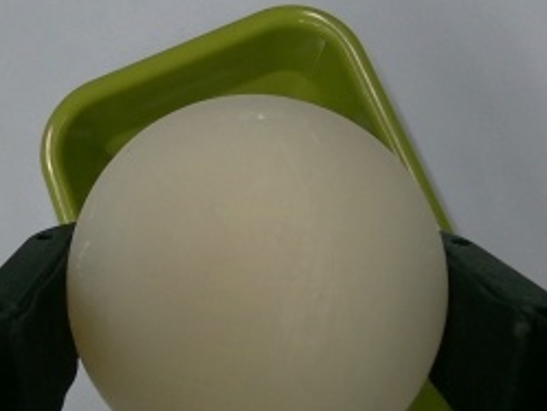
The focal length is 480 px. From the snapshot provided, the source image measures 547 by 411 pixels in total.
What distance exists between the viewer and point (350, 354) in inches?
2.86

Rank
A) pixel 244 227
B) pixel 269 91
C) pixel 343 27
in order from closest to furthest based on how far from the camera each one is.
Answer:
pixel 244 227 → pixel 343 27 → pixel 269 91

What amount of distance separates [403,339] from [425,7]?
0.440ft

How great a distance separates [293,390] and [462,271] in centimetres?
3.5

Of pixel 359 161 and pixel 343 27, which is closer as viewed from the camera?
pixel 359 161

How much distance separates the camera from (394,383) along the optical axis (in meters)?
0.079

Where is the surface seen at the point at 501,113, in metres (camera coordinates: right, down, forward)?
(0.072, -0.030, 0.167)

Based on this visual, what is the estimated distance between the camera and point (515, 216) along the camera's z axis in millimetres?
161

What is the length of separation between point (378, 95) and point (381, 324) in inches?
2.79

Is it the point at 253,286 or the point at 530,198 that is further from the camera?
the point at 530,198

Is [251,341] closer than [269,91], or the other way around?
[251,341]

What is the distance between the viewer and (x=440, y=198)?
161 millimetres

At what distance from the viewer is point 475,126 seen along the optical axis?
16.6 centimetres

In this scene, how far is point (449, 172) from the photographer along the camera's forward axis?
0.163 m

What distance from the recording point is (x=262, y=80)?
5.85 inches

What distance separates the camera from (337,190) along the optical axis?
0.234ft

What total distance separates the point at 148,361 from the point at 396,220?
44 millimetres

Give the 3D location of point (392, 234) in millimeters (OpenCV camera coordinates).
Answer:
(17, 4, 75)

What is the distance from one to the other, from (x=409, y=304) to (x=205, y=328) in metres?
0.032

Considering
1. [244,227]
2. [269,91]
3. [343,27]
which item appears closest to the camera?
[244,227]

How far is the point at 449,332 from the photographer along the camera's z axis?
0.284 ft

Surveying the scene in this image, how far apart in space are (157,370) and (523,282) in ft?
0.191

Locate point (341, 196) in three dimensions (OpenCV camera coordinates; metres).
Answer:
(0.009, -0.001, 0.071)
